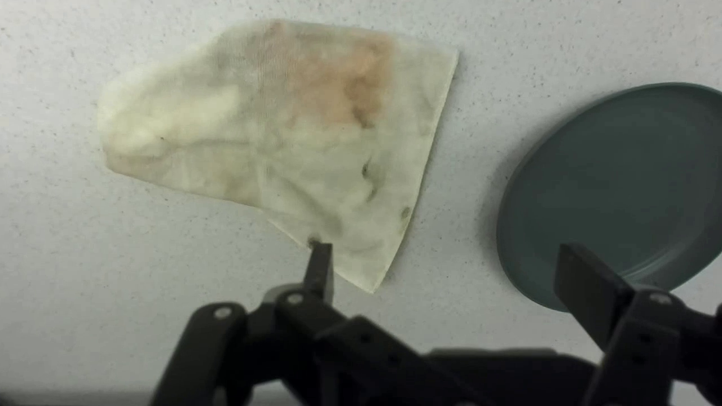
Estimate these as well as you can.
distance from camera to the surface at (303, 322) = 105 millimetres
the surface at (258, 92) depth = 356 millimetres
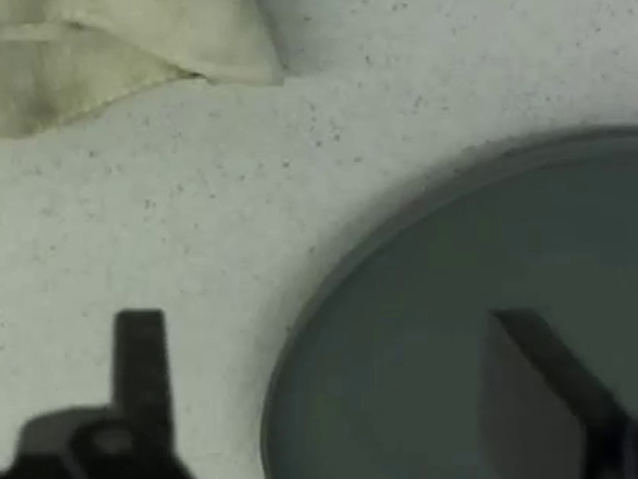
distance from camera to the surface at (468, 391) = 528 millimetres
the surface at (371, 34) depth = 420 millimetres
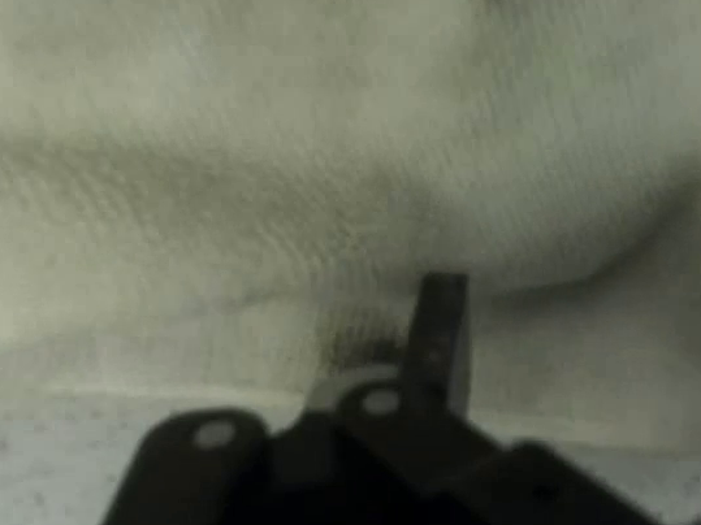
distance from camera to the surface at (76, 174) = 151 millimetres
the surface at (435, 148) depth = 156 millimetres
